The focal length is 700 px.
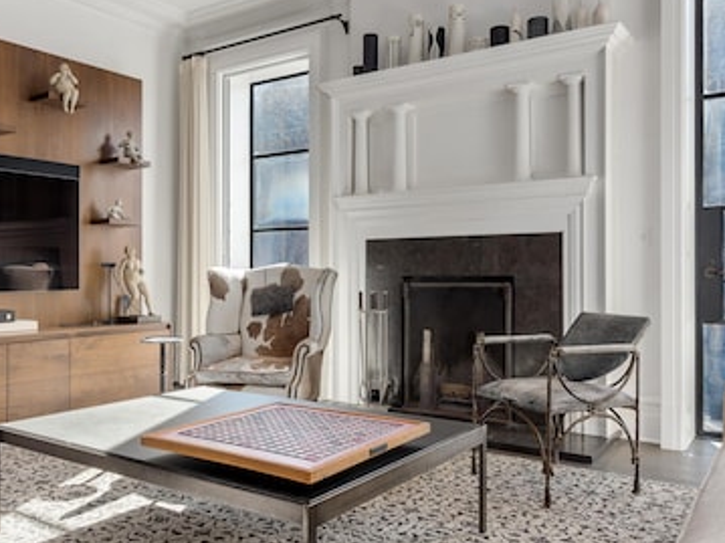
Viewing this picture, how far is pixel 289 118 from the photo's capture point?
18.4 feet

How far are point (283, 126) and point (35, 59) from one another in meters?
1.90

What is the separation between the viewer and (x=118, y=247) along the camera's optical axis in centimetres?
519

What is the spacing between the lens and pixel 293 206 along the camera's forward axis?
18.2 feet

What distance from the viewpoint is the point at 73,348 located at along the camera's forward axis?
14.2 ft

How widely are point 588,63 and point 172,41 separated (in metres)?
3.50

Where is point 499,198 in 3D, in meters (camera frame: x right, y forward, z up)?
(0.80, 4.15, 0.43)

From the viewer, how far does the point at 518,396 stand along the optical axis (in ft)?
9.93

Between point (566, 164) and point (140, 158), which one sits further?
point (140, 158)

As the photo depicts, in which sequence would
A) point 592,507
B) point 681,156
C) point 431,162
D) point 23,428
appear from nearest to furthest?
point 23,428
point 592,507
point 681,156
point 431,162

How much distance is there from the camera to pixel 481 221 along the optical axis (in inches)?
167

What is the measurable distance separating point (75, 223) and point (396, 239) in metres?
2.29

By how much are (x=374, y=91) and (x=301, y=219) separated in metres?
1.31

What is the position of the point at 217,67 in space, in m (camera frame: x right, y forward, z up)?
(-1.19, 5.60, 1.65)

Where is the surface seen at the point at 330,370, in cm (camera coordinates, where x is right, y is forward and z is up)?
(-23, 488, -69)

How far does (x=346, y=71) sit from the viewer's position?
494 cm

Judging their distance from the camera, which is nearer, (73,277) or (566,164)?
(566,164)

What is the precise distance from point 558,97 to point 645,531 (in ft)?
8.10

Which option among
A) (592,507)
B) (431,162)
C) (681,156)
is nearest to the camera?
(592,507)

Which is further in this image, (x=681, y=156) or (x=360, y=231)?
(x=360, y=231)

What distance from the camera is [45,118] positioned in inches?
185

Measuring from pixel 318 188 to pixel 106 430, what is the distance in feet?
10.0

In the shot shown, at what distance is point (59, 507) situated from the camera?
2648 mm
